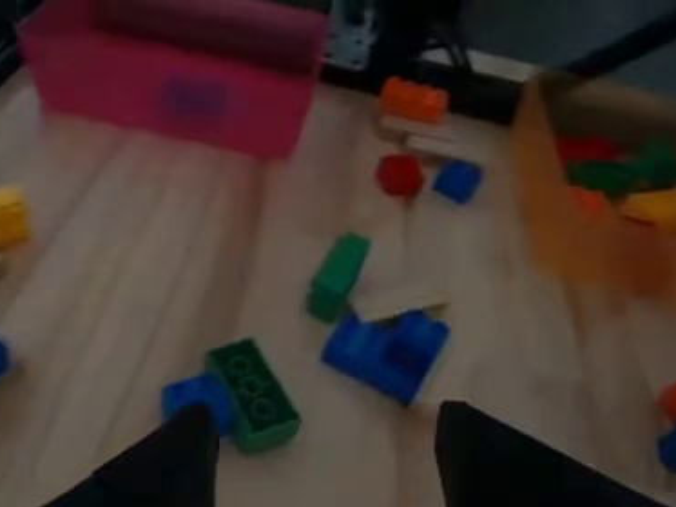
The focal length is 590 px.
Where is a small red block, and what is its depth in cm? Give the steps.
Pixel: (399, 165)
Edge pixels: (377, 175), (423, 175)
Span in pixels = 423 - 377 = 46 px
Actual span ≈ 4.0 cm
Depth = focal length × actual span / span in pixels = 590 × 4.0 / 46 = 51.3 cm
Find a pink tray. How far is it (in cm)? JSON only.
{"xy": [207, 84], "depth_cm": 48.3}
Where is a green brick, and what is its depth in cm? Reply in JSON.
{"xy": [267, 415], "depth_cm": 33.1}
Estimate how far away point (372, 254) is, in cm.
46.6
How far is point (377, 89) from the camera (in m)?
0.640
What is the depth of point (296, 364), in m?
0.382
